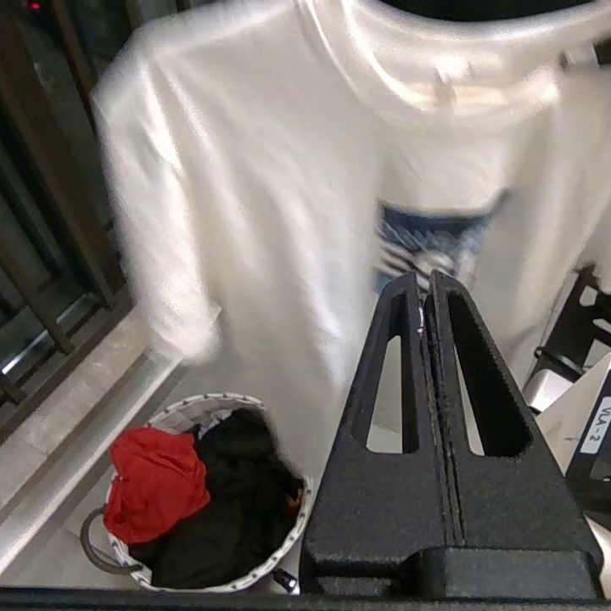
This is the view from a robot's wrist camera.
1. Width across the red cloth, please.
16.9 cm
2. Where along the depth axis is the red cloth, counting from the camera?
95.5 cm
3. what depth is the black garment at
100.4 cm
